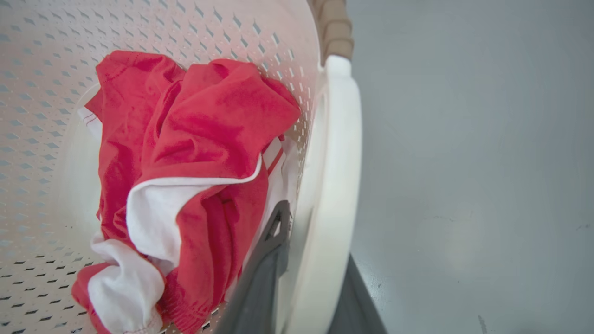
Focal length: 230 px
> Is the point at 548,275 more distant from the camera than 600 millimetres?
Nope
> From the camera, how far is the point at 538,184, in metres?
0.291
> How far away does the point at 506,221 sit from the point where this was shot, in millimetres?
286
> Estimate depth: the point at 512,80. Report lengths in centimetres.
29.8
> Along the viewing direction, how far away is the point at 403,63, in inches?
12.9
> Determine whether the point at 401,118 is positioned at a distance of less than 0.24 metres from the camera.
Nope
